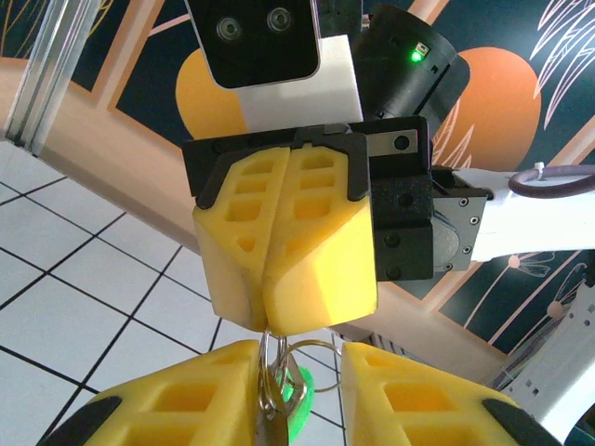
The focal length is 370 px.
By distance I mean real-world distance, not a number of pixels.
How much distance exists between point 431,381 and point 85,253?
47.8cm

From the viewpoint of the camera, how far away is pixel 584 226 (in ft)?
0.853

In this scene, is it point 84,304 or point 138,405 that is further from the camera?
point 84,304

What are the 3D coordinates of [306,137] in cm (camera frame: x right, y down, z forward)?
(0.4, -3.1, 13.1)

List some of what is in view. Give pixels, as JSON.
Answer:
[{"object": "keyring", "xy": [273, 367]}, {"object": "key", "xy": [299, 401]}]

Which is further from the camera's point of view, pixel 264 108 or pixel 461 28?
pixel 461 28

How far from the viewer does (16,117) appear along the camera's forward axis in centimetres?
57.8

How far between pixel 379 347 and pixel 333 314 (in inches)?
26.78

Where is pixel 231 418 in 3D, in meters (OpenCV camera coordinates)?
(-0.010, 0.031, 0.059)

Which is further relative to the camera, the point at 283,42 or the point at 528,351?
the point at 528,351

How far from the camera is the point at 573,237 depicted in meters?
0.264

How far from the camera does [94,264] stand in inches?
17.61

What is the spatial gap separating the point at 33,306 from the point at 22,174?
0.794 ft

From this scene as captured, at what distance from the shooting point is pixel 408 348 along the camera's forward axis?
30.25 inches

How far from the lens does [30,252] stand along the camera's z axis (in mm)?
404

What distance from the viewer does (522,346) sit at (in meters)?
0.759

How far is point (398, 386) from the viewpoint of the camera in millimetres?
71

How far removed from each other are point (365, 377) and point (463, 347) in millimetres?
807
